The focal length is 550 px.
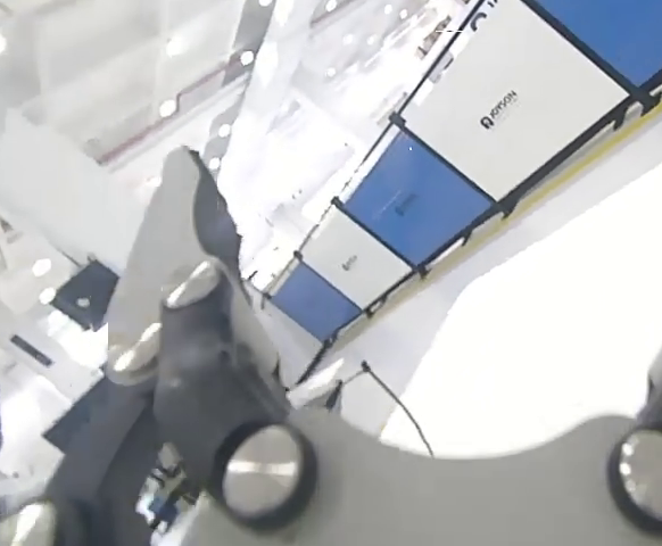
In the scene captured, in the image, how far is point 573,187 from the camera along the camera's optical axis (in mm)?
2591

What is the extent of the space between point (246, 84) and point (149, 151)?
1.670 m

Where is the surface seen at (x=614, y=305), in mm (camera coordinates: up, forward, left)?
(-38, 485, -284)

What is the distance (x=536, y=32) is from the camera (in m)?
2.365

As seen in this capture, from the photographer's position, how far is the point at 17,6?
5.205 meters

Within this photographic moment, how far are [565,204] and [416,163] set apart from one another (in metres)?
1.347

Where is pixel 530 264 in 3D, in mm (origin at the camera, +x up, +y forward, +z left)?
(8, 751, -304)

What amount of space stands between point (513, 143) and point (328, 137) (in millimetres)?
4825

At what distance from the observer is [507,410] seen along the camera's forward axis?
573mm

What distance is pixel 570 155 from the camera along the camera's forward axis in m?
2.867

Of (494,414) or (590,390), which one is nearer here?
(590,390)

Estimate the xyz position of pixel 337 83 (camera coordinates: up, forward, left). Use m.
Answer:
(2.815, 7.510, -0.112)

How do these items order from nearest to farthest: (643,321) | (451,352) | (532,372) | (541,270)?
(643,321) → (532,372) → (541,270) → (451,352)

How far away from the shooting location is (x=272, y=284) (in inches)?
250.16

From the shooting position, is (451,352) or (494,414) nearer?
(494,414)

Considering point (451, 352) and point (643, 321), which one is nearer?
point (643, 321)

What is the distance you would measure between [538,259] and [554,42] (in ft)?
7.151

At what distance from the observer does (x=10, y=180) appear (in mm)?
6075

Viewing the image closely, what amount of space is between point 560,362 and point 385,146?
336.6 cm

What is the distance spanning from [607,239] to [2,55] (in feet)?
23.254

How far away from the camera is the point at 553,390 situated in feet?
1.679

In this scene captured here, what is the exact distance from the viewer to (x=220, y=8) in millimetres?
7383

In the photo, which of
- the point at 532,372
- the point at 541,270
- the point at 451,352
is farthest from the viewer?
the point at 451,352
